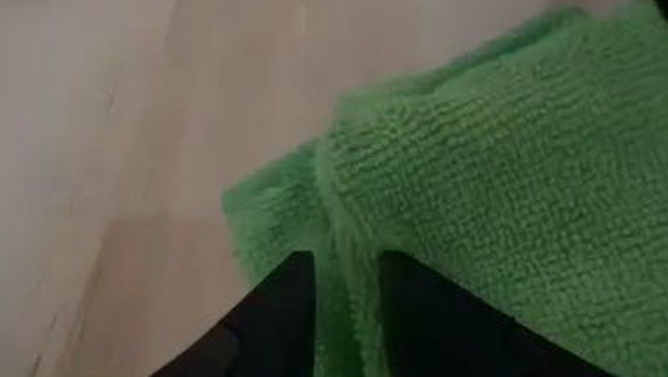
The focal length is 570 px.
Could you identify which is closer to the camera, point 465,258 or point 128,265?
point 465,258

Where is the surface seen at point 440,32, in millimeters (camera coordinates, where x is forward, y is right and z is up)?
(192, 35, 52)

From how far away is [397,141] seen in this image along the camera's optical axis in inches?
4.68

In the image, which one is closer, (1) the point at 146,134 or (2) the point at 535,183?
(2) the point at 535,183

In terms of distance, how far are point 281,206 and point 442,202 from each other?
0.035m

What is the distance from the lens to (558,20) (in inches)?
5.46

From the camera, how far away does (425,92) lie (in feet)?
0.426

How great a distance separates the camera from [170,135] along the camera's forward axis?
0.600 ft

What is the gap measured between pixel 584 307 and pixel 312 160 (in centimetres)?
6.3

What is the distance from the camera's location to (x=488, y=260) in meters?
0.118

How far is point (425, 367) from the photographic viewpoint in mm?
80

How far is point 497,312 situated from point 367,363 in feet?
0.132

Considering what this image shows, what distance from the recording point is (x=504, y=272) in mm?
117

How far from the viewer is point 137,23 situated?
0.700ft

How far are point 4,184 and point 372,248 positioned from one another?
0.440 ft

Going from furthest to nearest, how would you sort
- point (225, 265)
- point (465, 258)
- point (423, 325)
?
point (225, 265), point (465, 258), point (423, 325)

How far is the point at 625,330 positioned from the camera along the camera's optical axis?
114mm

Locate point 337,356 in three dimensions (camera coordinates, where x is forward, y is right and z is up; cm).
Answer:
(11.6, 0.1, -3.4)

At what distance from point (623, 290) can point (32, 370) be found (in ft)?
0.475

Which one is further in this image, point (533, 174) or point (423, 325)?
point (533, 174)

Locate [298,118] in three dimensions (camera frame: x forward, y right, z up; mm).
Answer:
(180, -11, 22)

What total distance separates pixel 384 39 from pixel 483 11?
0.114ft

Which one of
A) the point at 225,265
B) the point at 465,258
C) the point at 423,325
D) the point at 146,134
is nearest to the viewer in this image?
the point at 423,325
